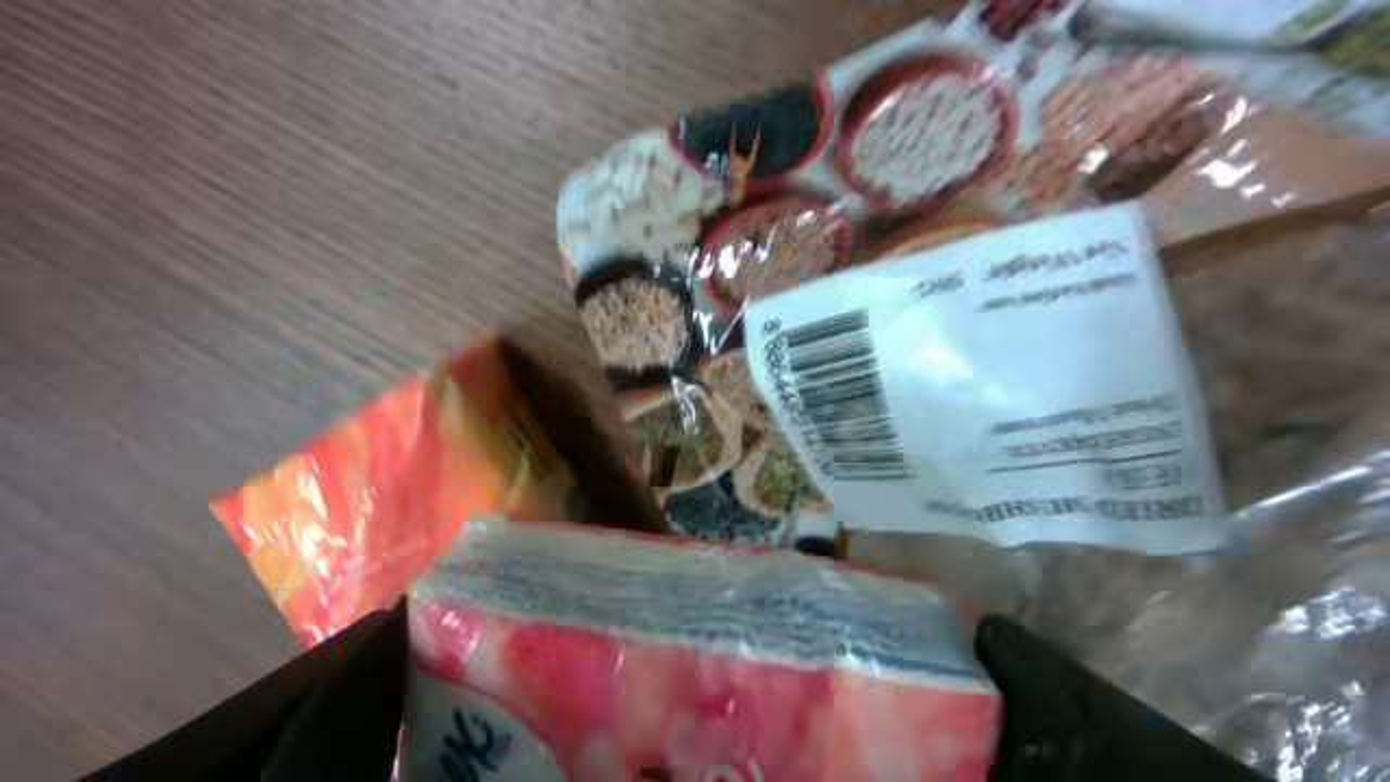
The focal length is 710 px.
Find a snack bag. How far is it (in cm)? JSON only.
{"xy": [635, 659], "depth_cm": 7.5}
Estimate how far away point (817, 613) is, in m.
0.082
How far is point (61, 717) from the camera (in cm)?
19.0
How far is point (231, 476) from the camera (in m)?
0.153
